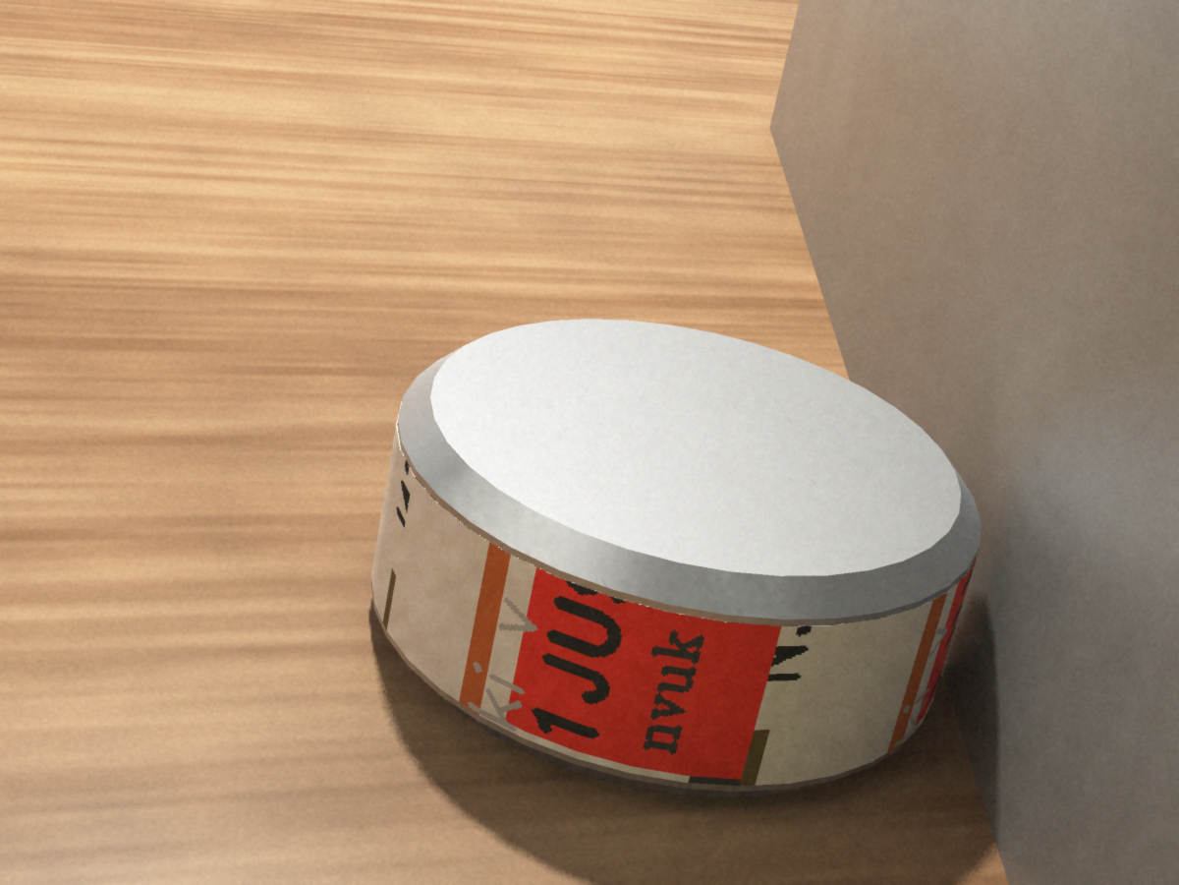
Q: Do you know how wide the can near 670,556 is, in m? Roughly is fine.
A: 0.08 metres
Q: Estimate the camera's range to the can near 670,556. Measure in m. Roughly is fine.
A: 0.28 metres
